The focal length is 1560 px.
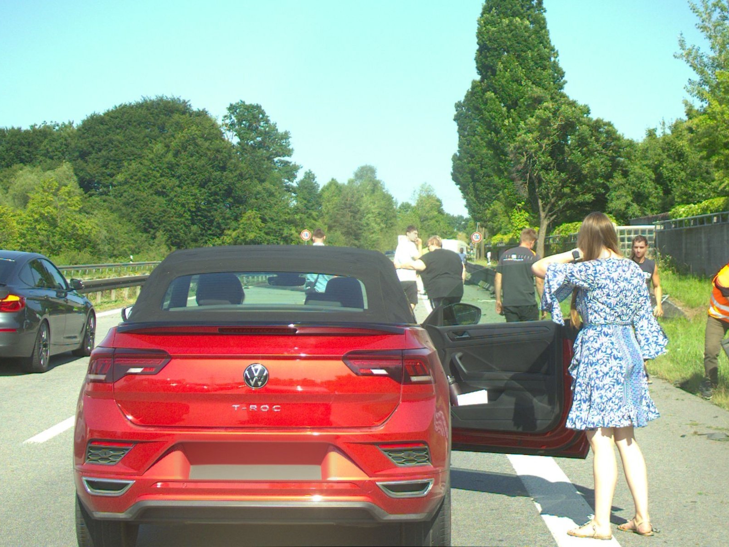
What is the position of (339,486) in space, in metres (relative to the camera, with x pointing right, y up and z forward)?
(-0.12, -1.01, 7.49)

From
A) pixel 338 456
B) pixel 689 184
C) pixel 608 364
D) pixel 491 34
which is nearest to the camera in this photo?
pixel 338 456

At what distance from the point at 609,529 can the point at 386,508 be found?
5.67 feet

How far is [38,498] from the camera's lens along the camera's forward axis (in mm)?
9503

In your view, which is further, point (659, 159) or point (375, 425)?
point (659, 159)

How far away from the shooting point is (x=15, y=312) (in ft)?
58.8

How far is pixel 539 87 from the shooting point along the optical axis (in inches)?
2494

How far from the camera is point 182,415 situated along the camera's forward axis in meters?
6.89

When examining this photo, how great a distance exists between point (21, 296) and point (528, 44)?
47.7m

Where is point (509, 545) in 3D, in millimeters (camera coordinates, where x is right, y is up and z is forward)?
(744, -1391, 8044)

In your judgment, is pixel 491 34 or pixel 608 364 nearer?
pixel 608 364

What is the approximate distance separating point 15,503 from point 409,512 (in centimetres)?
327

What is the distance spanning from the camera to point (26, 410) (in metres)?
14.5

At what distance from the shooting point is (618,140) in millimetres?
52944

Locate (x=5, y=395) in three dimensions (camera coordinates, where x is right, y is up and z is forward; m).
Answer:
(-3.63, -1.23, 15.82)

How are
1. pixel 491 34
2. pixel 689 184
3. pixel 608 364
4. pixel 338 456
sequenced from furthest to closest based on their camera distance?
1. pixel 491 34
2. pixel 689 184
3. pixel 608 364
4. pixel 338 456

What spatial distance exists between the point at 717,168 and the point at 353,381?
4083 cm

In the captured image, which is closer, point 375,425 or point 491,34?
point 375,425

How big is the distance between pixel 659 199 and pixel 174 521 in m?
46.1

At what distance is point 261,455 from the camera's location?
22.6 ft

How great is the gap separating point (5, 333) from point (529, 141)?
155ft

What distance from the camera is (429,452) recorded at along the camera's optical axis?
6.95 meters

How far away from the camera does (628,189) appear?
52391 mm
